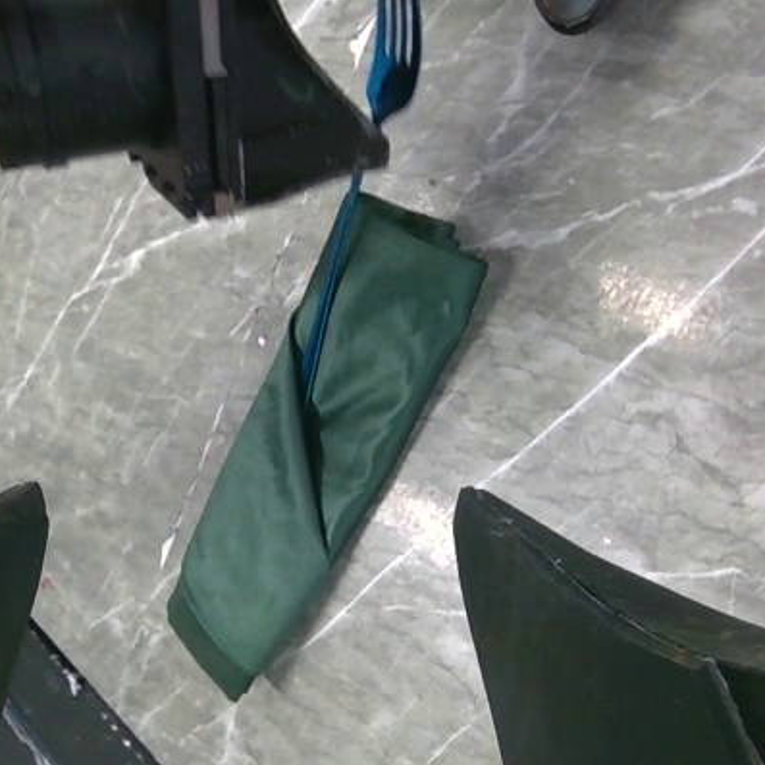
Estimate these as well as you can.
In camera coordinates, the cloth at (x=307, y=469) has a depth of 0.375 m.
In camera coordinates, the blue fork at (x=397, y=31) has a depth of 0.287 m.
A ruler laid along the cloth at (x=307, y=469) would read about 0.252 m.
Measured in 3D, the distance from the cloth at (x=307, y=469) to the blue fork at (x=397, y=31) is 0.197 m.
